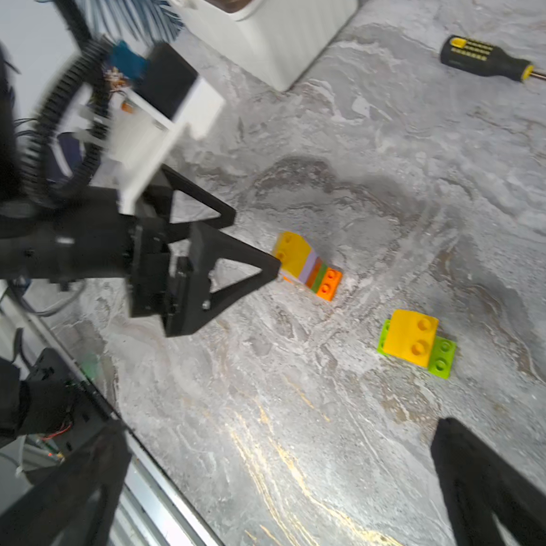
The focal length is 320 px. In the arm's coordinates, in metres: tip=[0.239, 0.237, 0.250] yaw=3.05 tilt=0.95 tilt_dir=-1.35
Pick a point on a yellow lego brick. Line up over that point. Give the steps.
Yellow lego brick: pixel (414, 327)
Going straight down, the gripper lands at: (386, 420)
Error right in the picture ≈ 0.038 m
Error up in the picture ≈ 0.058 m
Picture right, in the arm's axes = (cos(yaw), sin(yaw)) = (cos(3.05), sin(3.05)) = (-0.996, 0.091)
Picture up, in the arm's axes = (-sin(yaw), cos(yaw)) = (-0.091, -0.996)
Move = error right · picture right + error up · picture up = 0.038 · (-0.996, 0.091) + 0.058 · (-0.091, -0.996) = (-0.043, -0.054) m
Target = tip + move = (0.239, 0.237) + (-0.043, -0.054) = (0.196, 0.183) m
Length of the move = √((-0.043)² + (-0.054)²) = 0.069 m
Lined up before the move (within 0.02 m)? 0.069 ≥ 0.02, so no
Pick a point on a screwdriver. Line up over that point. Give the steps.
Screwdriver: pixel (480, 58)
Going straight down, the gripper lands at: (386, 420)
Error right in the picture ≈ 0.144 m
Error up in the picture ≈ 0.338 m
Picture right, in the arm's axes = (cos(yaw), sin(yaw)) = (cos(3.05), sin(3.05)) = (-0.996, 0.091)
Picture up, in the arm's axes = (-sin(yaw), cos(yaw)) = (-0.091, -0.996)
Move = error right · picture right + error up · picture up = 0.144 · (-0.996, 0.091) + 0.338 · (-0.091, -0.996) = (-0.174, -0.324) m
Target = tip + move = (0.239, 0.237) + (-0.174, -0.324) = (0.065, -0.087) m
Length of the move = √((-0.174)² + (-0.324)²) = 0.368 m
Lined up before the move (within 0.02 m)? 0.368 ≥ 0.02, so no
